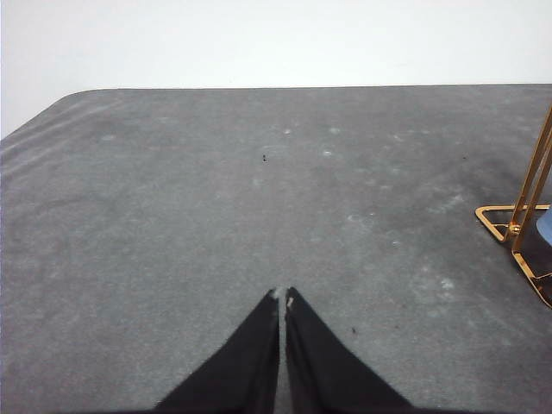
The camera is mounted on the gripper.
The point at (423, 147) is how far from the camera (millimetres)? 497 millimetres.
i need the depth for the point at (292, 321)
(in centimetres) 9.8 centimetres.
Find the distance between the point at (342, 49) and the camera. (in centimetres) 69.9 centimetres.
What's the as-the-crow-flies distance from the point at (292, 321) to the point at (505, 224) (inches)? 12.5 inches.
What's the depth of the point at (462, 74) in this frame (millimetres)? 725 millimetres.
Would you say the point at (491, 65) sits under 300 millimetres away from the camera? No.
